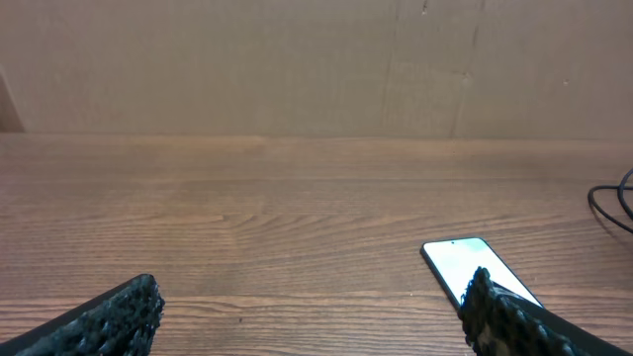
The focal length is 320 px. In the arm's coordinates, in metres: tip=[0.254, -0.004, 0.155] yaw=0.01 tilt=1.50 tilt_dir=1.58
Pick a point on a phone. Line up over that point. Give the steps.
Phone: at (453, 256)
Where the gripper would land: below the image
Offset right in the image ≈ 0.152 m
Offset up in the image ≈ 0.186 m
Image right, in the arm's axes = (cos(yaw), sin(yaw)) = (cos(0.01), sin(0.01)) = (1.000, 0.010)
Image up, in the arm's axes = (-sin(yaw), cos(yaw)) = (-0.010, 1.000)
Move = offset right × image right + offset up × image up = 0.152 × (1.000, 0.010) + 0.186 × (-0.010, 1.000) = (0.150, 0.188) m
New position = tip + move = (0.254, -0.004) + (0.150, 0.188) = (0.404, 0.184) m
Distance to move = √(0.150² + 0.188²) = 0.241 m
Already lined up (within 0.02 m)? 0.241 ≥ 0.02, so no
